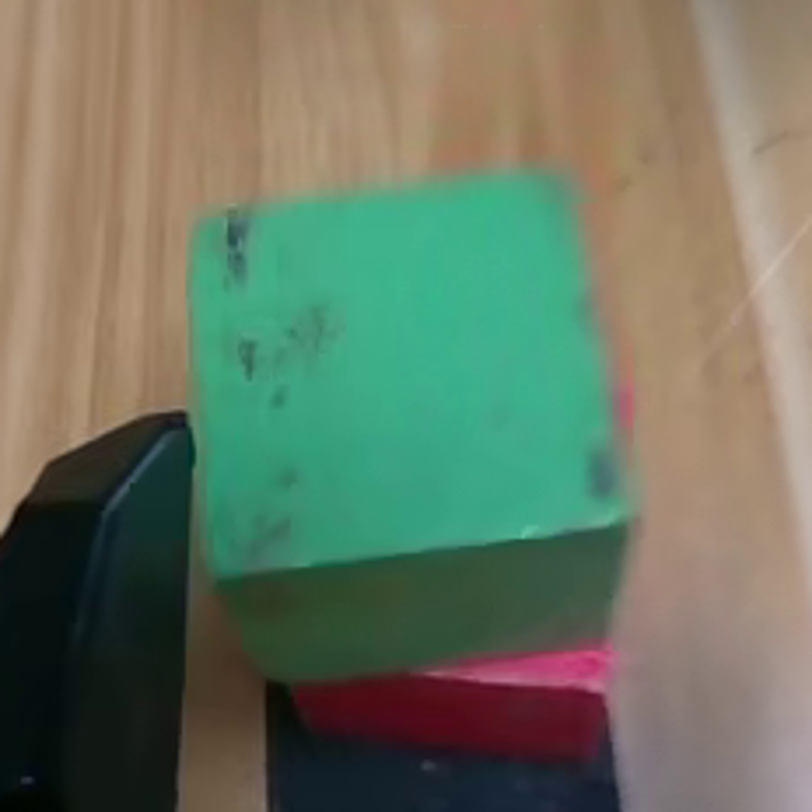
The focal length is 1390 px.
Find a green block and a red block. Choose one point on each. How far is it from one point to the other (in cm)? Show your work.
Green block: pixel (414, 460), depth ≈ 13.5 cm
Red block: pixel (505, 705), depth ≈ 17.3 cm
Difference across the image ≈ 3.5 cm
Depth difference = 17.3 − 13.5 = 3.8 cm
Total distance = √(difference across the image² + depth difference²) = √(3.5² + 3.8²) = 5.2 cm
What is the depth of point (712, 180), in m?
0.240
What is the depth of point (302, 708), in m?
0.181
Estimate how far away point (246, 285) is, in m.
0.145
